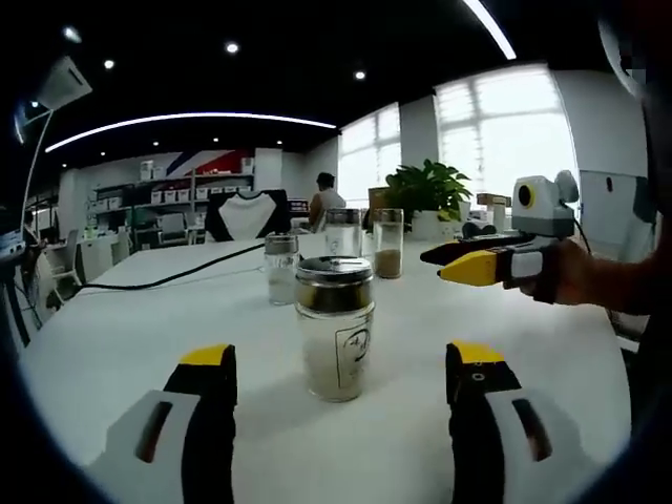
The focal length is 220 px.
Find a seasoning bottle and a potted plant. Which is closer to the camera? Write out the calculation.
Seasoning bottle: at (334, 332), depth ≈ 10.6 cm
Potted plant: at (425, 189), depth ≈ 87.5 cm
Compare the depths: 10.6 < 87.5
Answer: seasoning bottle
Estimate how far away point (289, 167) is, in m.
5.241
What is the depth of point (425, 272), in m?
0.424
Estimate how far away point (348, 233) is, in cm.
30.7
